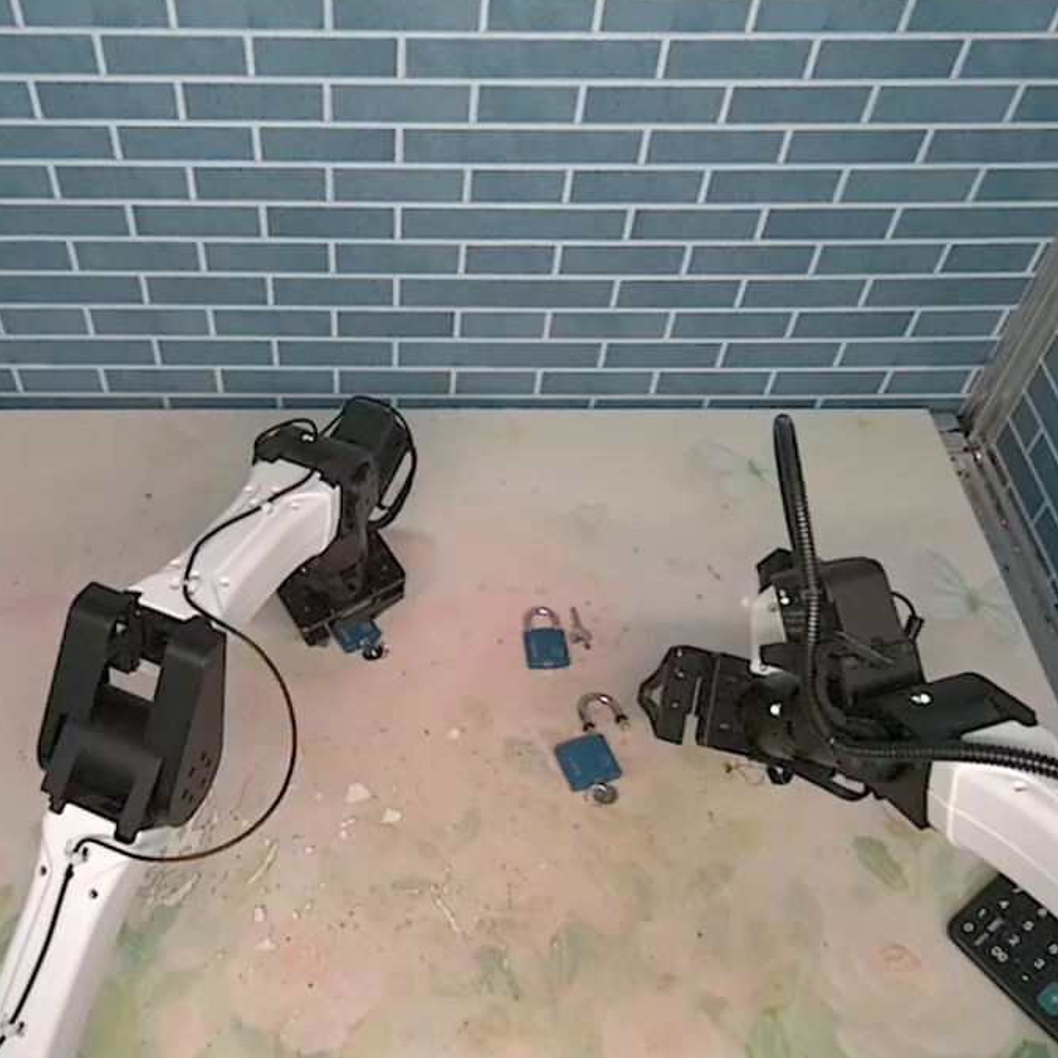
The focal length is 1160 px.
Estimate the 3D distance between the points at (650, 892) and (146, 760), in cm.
45.1
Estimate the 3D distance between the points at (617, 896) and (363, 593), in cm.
31.4
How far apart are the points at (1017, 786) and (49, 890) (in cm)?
51.7
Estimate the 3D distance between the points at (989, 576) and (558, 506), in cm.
41.8
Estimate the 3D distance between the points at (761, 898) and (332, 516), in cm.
46.0
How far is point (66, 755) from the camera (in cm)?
67.1
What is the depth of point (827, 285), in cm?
114.5
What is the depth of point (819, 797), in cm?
69.8
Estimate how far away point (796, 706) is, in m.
0.73
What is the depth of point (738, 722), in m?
0.78
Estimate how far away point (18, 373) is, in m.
1.23
